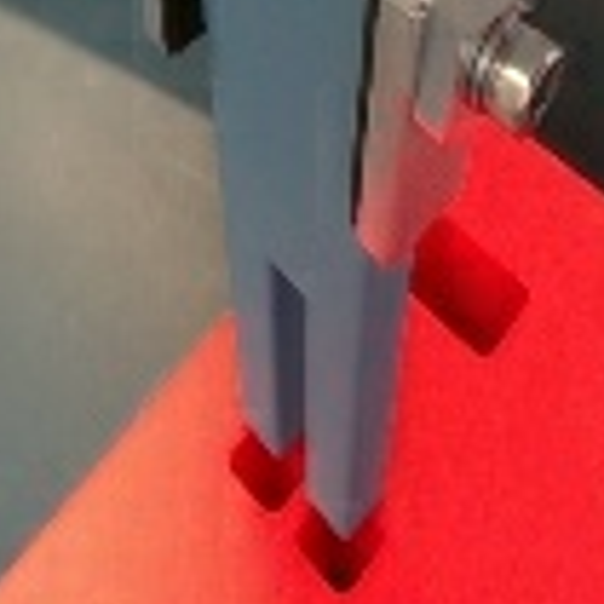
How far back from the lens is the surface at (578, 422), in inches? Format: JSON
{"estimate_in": 9.8}
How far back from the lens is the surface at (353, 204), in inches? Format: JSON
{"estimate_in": 5.5}
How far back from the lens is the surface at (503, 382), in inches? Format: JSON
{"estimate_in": 10.0}
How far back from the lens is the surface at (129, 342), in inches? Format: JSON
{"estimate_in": 12.6}
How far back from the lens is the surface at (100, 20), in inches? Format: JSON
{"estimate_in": 15.3}
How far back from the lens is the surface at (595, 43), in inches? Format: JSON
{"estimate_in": 11.9}
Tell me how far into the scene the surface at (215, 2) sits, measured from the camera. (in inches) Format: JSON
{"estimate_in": 5.7}
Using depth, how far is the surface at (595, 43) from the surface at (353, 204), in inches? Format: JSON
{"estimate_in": 7.6}
